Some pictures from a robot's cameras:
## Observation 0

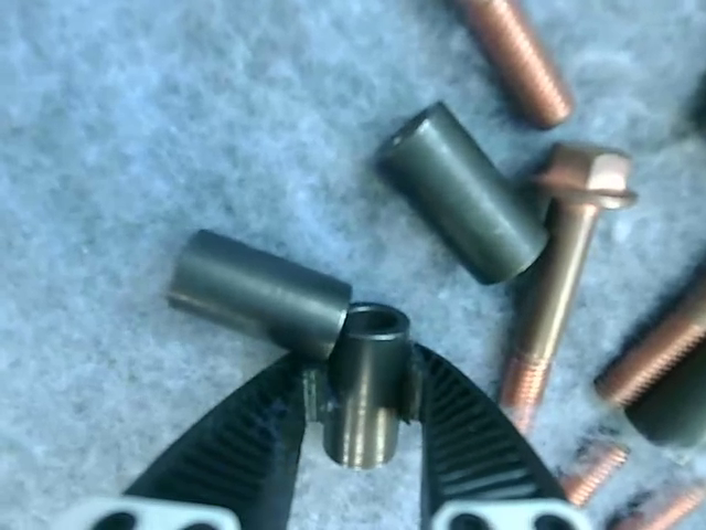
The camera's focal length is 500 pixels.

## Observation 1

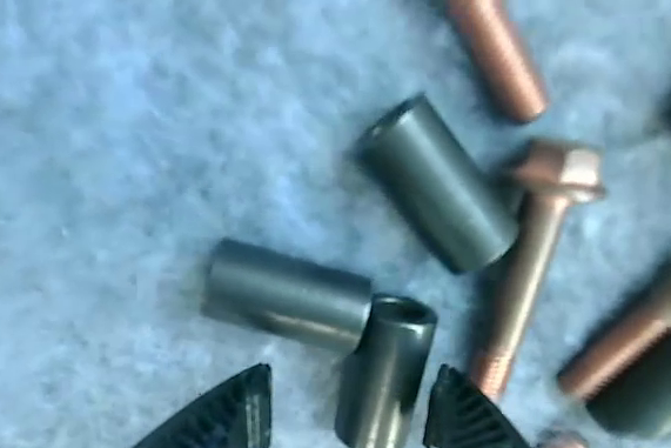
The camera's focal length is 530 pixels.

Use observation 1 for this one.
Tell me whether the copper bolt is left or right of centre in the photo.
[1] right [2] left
1
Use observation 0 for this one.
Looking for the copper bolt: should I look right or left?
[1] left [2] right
2
